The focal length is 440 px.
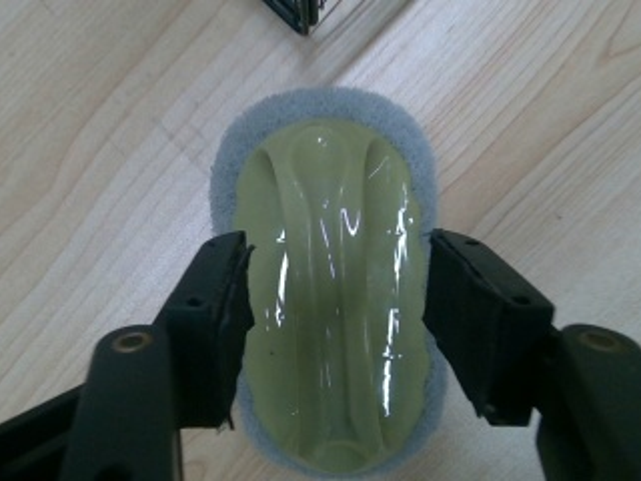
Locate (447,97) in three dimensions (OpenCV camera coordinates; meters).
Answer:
(0.049, -0.055, 0.170)

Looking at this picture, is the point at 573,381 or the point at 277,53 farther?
the point at 277,53

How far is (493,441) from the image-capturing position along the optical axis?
17.3 cm

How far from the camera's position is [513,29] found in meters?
0.17

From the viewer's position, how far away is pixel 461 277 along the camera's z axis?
0.286ft

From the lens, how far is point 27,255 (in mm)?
174

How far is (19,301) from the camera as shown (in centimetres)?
17.5

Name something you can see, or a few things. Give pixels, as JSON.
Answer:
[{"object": "scrubber", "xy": [325, 291]}]

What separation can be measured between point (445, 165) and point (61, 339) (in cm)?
17.2

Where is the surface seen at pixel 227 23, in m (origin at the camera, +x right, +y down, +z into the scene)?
(-0.037, -0.086, 0.170)

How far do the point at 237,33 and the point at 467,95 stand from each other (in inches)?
3.67

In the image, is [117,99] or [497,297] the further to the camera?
[117,99]

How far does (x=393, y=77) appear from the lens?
0.17 meters

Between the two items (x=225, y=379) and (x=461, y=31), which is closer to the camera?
(x=225, y=379)

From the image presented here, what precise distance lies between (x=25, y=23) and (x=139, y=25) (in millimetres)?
48

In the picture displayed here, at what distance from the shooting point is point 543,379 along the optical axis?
74 millimetres

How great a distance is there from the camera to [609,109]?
0.557ft

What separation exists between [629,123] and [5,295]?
0.26 m
